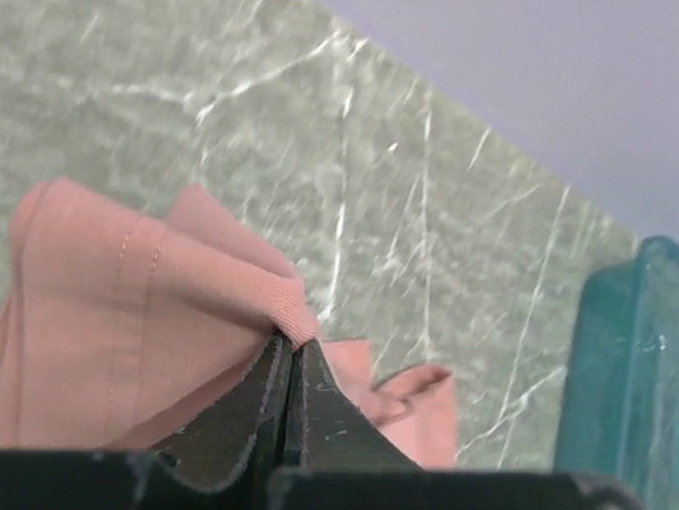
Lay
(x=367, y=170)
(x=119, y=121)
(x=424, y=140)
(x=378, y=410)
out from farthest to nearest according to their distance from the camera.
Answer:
(x=424, y=140) → (x=367, y=170) → (x=378, y=410) → (x=119, y=121)

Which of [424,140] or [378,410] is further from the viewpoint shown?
[424,140]

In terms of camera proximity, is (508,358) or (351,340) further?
(508,358)

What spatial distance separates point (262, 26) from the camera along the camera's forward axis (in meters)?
0.511

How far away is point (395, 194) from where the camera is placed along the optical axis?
22.66 inches

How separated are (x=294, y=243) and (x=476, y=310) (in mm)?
221

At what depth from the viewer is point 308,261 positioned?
1.645 feet

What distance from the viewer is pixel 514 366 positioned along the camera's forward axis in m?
0.642

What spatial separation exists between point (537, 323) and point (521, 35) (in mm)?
299

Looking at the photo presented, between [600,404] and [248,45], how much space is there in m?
0.494

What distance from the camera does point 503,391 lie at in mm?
626

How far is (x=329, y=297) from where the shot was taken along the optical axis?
509mm

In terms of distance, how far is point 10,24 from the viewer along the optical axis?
38.8cm

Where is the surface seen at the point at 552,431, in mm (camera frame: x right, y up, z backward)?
(229, -189, -665)

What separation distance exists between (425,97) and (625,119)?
202 millimetres

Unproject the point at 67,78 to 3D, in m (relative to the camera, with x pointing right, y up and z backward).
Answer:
(-0.179, 0.116, -0.405)

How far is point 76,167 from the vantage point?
39.9cm

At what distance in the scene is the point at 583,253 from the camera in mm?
755

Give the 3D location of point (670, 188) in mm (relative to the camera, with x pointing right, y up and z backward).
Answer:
(384, 77, -730)

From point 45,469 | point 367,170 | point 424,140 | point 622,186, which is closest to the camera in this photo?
point 45,469

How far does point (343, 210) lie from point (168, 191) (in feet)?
0.514

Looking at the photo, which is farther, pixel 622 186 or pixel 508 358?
pixel 622 186

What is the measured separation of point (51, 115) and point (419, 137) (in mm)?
339
